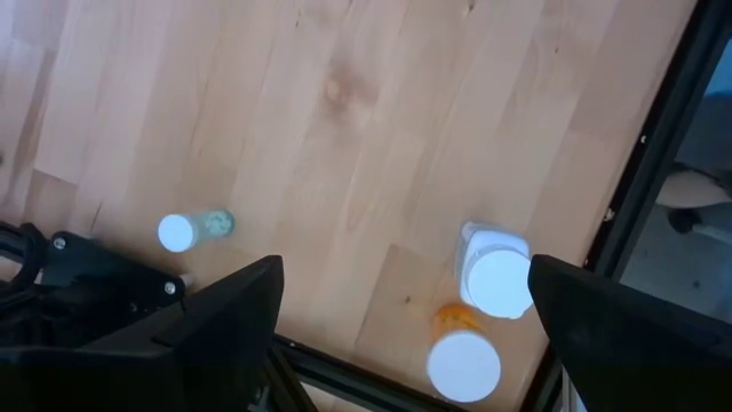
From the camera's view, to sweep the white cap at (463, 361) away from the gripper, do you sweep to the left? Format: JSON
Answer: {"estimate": "no"}
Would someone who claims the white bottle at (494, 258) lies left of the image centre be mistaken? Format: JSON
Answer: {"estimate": "yes"}
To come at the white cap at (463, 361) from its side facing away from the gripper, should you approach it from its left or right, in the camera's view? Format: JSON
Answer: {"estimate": "right"}
